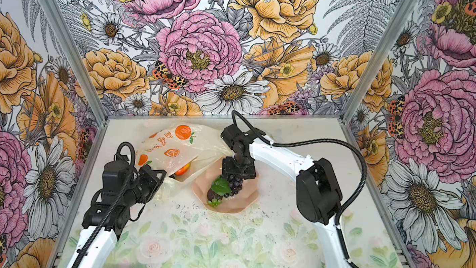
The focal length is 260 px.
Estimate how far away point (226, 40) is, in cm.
99.6
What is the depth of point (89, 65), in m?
1.067
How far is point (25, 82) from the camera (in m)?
0.772
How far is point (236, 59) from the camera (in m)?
1.055
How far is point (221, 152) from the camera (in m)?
0.951
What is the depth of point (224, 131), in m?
0.841
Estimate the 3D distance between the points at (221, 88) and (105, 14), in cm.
53.4
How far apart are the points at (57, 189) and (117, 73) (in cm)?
51.9
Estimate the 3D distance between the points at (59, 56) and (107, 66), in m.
0.182
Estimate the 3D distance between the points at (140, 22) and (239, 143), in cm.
59.7
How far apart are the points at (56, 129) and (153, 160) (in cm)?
38.7
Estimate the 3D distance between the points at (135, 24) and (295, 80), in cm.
69.8
